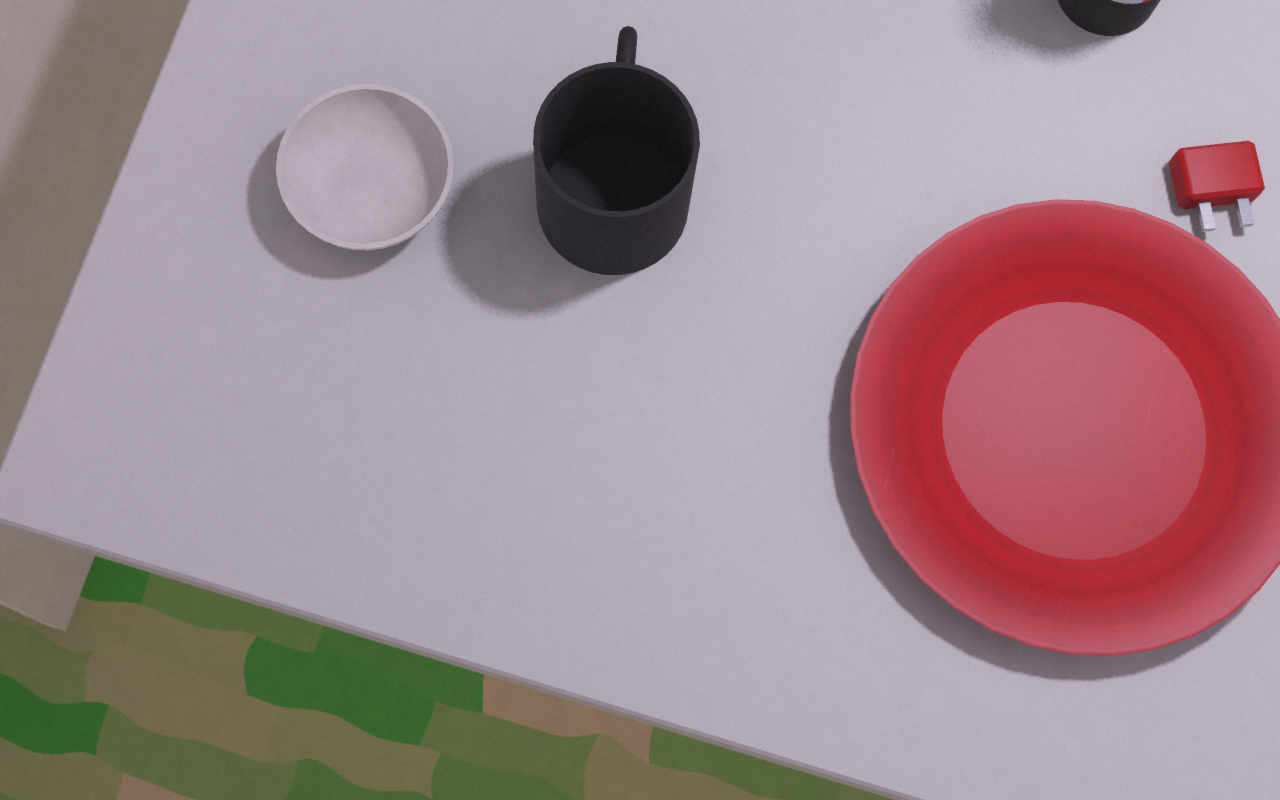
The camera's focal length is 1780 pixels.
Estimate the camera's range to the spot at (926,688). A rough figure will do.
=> ~37 in
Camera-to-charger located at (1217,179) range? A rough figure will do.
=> ~39 in
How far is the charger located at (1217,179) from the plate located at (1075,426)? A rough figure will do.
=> ~6 in
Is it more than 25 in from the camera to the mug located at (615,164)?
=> yes
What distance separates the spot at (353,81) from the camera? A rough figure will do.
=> ~40 in
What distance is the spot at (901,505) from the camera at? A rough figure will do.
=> ~37 in
